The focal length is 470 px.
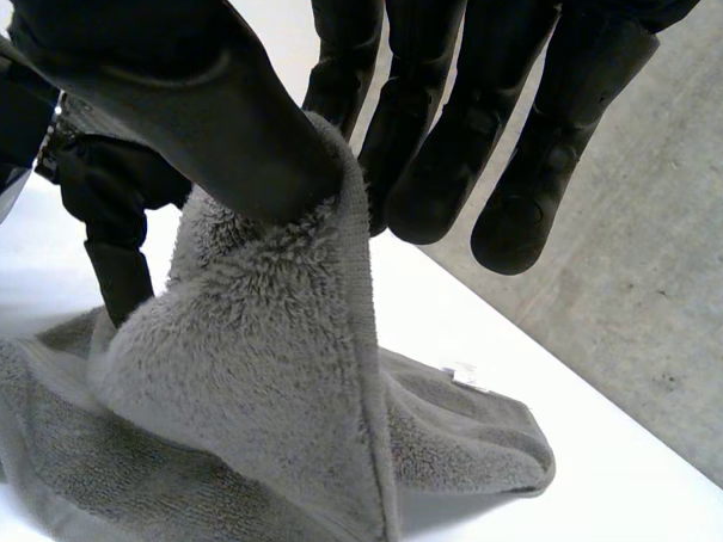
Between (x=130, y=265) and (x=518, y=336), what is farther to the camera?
(x=518, y=336)

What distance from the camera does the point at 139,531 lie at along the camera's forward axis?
0.23 meters

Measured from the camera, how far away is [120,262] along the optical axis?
0.23 m

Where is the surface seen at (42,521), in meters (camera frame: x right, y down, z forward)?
(-0.158, 0.124, 0.230)

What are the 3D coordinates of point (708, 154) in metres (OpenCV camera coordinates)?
(0.445, -0.150, 0.602)

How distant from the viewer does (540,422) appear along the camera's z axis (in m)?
0.55

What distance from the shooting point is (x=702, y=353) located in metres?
0.61

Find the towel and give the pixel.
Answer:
(268, 394)

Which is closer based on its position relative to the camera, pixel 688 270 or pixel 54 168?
pixel 54 168

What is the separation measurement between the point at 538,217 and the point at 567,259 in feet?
2.19

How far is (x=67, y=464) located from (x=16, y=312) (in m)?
0.20

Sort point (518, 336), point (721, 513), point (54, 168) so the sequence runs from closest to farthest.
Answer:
point (54, 168) < point (721, 513) < point (518, 336)

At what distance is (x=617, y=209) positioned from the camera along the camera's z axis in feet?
2.20

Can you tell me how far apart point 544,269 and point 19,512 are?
697 millimetres

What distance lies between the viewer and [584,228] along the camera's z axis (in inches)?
27.61

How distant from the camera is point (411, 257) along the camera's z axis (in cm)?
84.1

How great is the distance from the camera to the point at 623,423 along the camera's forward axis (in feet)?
2.11

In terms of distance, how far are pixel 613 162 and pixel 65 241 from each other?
0.70 metres
